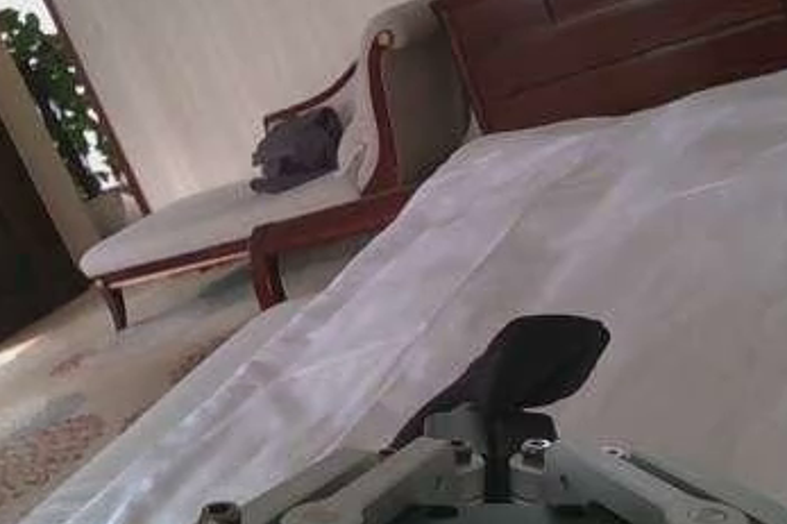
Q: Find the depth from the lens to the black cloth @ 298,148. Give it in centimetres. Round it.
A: 350 centimetres
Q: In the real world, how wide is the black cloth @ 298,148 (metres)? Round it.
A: 0.36 metres
